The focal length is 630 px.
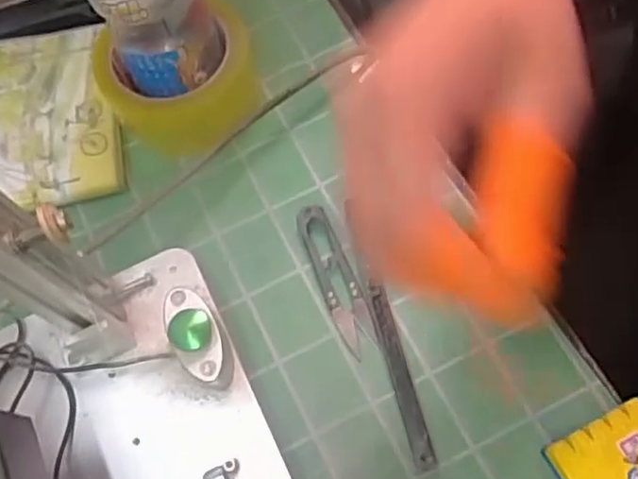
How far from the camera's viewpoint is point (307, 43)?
470 millimetres

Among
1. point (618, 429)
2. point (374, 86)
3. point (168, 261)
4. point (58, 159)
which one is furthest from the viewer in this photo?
point (58, 159)

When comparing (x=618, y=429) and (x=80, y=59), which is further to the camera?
(x=80, y=59)

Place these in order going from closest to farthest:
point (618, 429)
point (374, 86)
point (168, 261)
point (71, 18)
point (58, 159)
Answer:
point (374, 86) < point (618, 429) < point (168, 261) < point (58, 159) < point (71, 18)

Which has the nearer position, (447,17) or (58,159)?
(447,17)

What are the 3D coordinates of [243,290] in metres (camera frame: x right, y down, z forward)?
(-0.048, 0.033, 0.399)

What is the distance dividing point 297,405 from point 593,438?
16.1cm

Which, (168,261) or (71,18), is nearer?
(168,261)

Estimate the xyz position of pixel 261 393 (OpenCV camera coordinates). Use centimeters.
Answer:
(-3.4, 9.2, 36.9)

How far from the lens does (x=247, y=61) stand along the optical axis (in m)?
0.427

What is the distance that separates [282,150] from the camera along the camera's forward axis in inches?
17.26

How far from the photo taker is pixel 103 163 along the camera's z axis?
429 millimetres

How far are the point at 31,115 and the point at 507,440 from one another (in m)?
0.383

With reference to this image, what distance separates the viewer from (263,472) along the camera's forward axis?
0.333m

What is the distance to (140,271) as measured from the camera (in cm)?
38.5

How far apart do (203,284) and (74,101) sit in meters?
0.177

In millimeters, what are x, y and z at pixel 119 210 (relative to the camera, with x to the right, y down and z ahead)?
(-136, -19, 427)

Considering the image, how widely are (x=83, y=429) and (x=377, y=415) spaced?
0.558 feet

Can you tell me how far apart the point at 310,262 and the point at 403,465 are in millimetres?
136

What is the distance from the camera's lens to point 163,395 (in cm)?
35.5

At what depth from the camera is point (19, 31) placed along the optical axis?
1.587 feet

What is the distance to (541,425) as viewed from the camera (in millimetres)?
350
